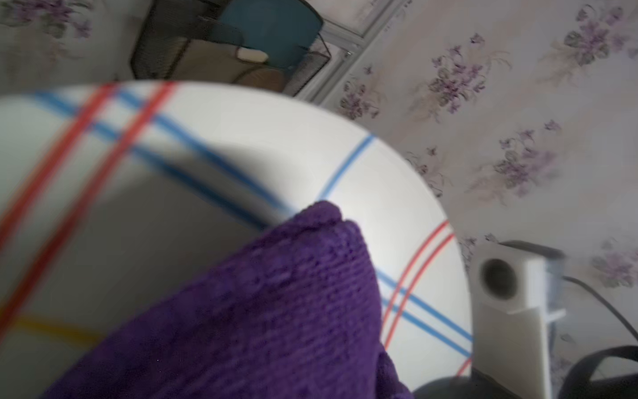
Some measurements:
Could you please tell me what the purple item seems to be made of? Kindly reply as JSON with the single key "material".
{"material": "fabric"}
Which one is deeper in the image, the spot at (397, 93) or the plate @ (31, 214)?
That would be the spot at (397, 93).
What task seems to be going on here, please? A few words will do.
Possibly wiping a plate with a cloth
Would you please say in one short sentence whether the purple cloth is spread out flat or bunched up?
The purple cloth is bunched up.
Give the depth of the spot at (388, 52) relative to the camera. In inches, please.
It's roughly 28 in from the lens.
